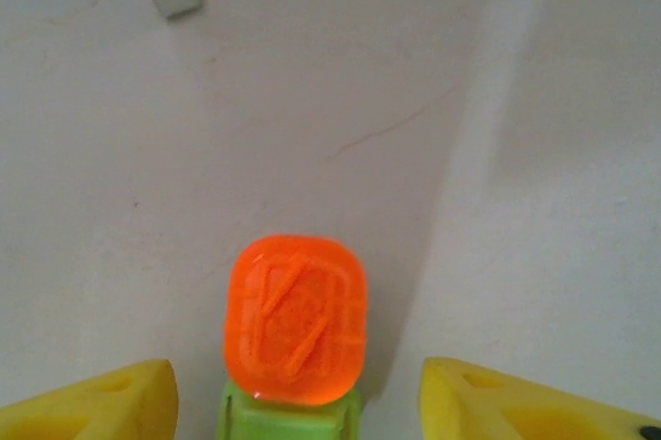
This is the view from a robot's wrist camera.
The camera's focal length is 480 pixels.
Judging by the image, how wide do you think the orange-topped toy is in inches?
0.9

